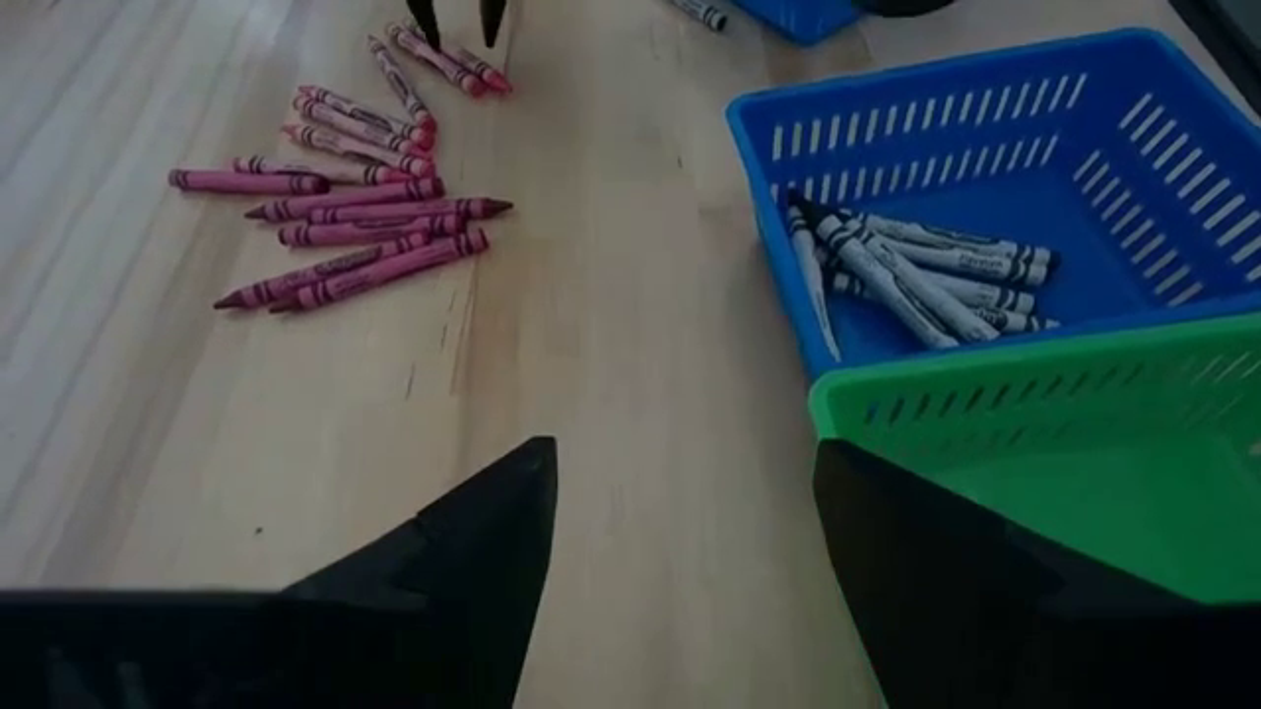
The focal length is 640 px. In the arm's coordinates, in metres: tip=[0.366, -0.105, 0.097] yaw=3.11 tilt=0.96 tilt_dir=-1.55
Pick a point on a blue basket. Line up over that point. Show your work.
Blue basket: pixel (1070, 146)
Going straight down, the gripper lands at: (693, 610)
Offset right in the picture ≈ 0.154 m
Offset up in the picture ≈ 0.161 m
Picture right, in the arm's axes = (cos(yaw), sin(yaw)) = (cos(3.11), sin(3.11)) = (-1.000, 0.032)
Picture up, in the arm's axes = (-sin(yaw), cos(yaw)) = (-0.032, -1.000)
Move = offset right * picture right + offset up * picture up = 0.154 * (-1.000, 0.032) + 0.161 * (-0.032, -1.000) = (-0.159, -0.156) m
Target = tip + move = (0.366, -0.105) + (-0.159, -0.156) = (0.207, -0.261) m
Length of the move = sqrt((-0.159)^2 + (-0.156)^2) = 0.223 m
Lined up already (within 0.02 m)? 0.223 >= 0.02, so no
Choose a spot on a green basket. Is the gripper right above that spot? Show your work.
Green basket: pixel (1088, 432)
Going straight down, the gripper lands at: (693, 610)
Offset right in the picture ≈ 0.121 m
Offset up in the picture ≈ 0.044 m
Picture right, in the arm's axes = (cos(yaw), sin(yaw)) = (cos(3.11), sin(3.11)) = (-1.000, 0.032)
Picture up, in the arm's axes = (-sin(yaw), cos(yaw)) = (-0.032, -1.000)
Move = offset right * picture right + offset up * picture up = 0.121 * (-1.000, 0.032) + 0.044 * (-0.032, -1.000) = (-0.122, -0.040) m
Target = tip + move = (0.366, -0.105) + (-0.122, -0.040) = (0.244, -0.145) m
Length of the move = sqrt((-0.122)^2 + (-0.040)^2) = 0.128 m
Lined up (within 0.02 m)? 0.128 >= 0.02, so no
